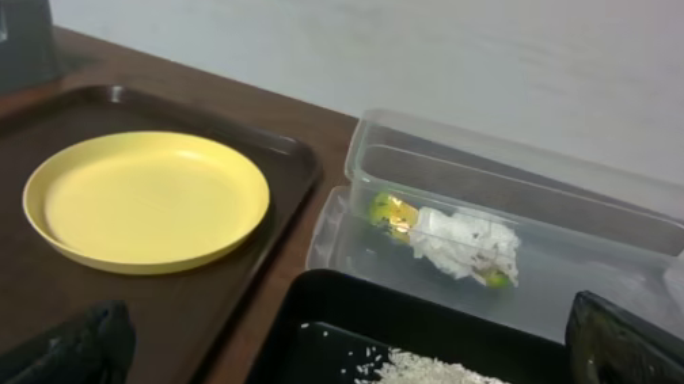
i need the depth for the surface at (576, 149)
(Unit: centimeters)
56.5 centimeters

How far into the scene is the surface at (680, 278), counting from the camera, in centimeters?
38.5 centimeters

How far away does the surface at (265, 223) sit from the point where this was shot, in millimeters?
383 millimeters

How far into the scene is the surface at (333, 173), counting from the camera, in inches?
19.0 inches

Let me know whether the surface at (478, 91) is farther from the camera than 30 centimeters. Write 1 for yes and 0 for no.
1

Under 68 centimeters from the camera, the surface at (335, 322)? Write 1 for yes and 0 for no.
1

